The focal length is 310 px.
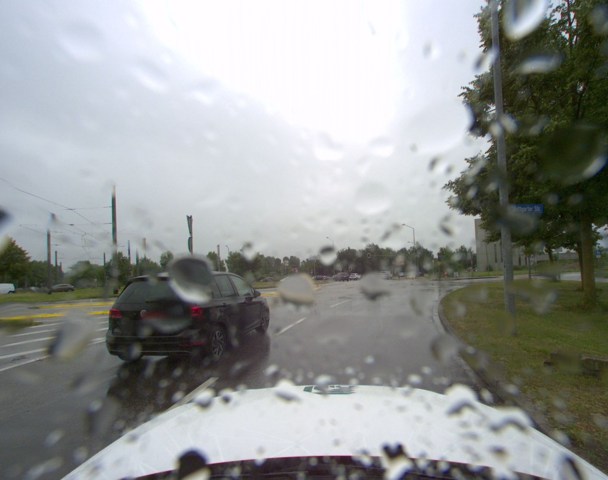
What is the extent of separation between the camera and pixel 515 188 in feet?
32.5

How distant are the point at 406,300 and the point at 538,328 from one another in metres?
63.2

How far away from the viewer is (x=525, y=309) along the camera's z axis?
32.2 feet

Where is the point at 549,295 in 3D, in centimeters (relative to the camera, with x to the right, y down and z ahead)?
(1211, 270, 1427)

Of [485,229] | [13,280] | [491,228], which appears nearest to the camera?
[491,228]

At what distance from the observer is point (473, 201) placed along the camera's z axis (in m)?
11.6

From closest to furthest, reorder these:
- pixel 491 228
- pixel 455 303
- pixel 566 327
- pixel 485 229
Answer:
pixel 566 327
pixel 455 303
pixel 491 228
pixel 485 229

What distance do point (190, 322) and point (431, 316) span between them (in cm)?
745

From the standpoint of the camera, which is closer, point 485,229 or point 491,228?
point 491,228

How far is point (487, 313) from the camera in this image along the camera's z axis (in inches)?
346

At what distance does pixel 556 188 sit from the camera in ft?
31.1

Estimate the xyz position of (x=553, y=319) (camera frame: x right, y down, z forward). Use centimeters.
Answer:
(686, 214, 787)

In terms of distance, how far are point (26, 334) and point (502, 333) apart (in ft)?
39.2

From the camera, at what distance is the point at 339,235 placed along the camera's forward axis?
36.6 meters

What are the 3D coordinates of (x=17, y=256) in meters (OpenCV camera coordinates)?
(-53.81, 3.41, 62.35)

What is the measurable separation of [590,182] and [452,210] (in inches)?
179

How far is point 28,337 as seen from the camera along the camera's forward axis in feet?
26.1

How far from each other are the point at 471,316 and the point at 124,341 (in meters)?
8.31

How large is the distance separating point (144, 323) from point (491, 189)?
10660 mm

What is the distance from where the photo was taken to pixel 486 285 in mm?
21046

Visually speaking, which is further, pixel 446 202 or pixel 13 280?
pixel 13 280

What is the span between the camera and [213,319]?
4.75 meters
